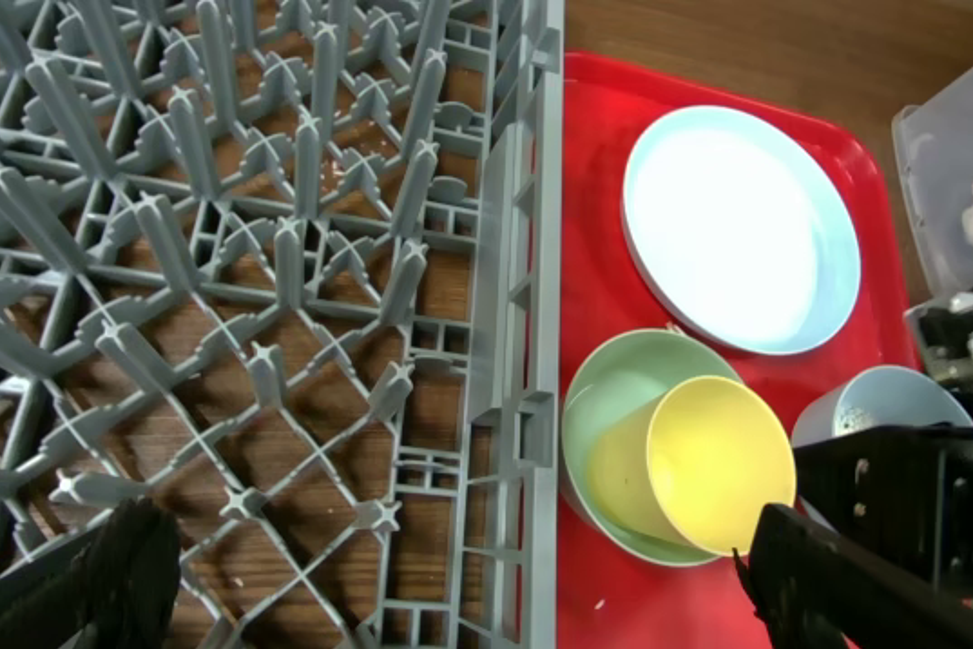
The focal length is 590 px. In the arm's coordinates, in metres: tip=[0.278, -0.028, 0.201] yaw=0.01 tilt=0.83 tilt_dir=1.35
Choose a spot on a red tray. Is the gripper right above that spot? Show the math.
Red tray: pixel (635, 606)
Spot straight below the gripper: (357, 535)
Gap right in the picture ≈ 0.151 m
Gap up in the picture ≈ -0.035 m
Picture right, in the arm's axes = (cos(yaw), sin(yaw)) = (cos(0.01), sin(0.01)) = (1.000, 0.010)
Picture up, in the arm's axes = (-sin(yaw), cos(yaw)) = (-0.010, 1.000)
Move = gap right * picture right + gap up * picture up = 0.151 * (1.000, 0.010) + (-0.035) * (-0.010, 1.000) = (0.151, -0.033) m
Goal = tip + move = (0.278, -0.028) + (0.151, -0.033) = (0.429, -0.061) m
Length of the move = sqrt(0.151^2 + (-0.033)^2) = 0.155 m
Lined up (within 0.02 m)? 0.155 >= 0.02, so no
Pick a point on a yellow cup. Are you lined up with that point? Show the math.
Yellow cup: pixel (691, 463)
Spot straight below the gripper: (357, 535)
Gap right in the picture ≈ 0.169 m
Gap up in the picture ≈ 0.037 m
Picture right, in the arm's axes = (cos(yaw), sin(yaw)) = (cos(0.01), sin(0.01)) = (1.000, 0.010)
Picture up, in the arm's axes = (-sin(yaw), cos(yaw)) = (-0.010, 1.000)
Move = gap right * picture right + gap up * picture up = 0.169 * (1.000, 0.010) + 0.037 * (-0.010, 1.000) = (0.169, 0.039) m
Goal = tip + move = (0.278, -0.028) + (0.169, 0.039) = (0.447, 0.011) m
Length of the move = sqrt(0.169^2 + 0.039^2) = 0.173 m
Lined up (within 0.02 m)? 0.173 >= 0.02, so no
